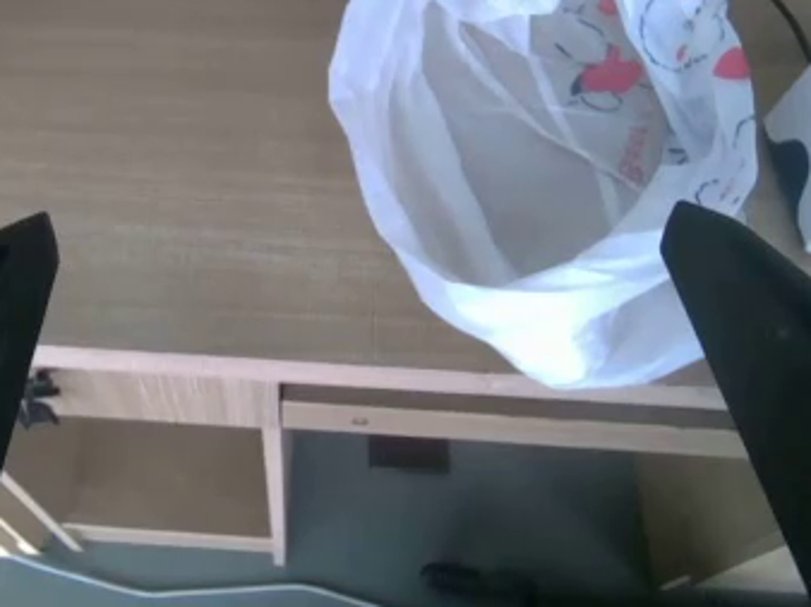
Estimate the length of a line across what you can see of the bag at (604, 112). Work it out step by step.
Actual size ≈ 23.9 cm
Edge pixels: (363, 195), (744, 65)
Size in the image = √((744 - 363)² + (195 - 65)²) = 403 px
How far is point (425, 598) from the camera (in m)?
1.04
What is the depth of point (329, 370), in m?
0.44
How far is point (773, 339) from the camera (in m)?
0.10
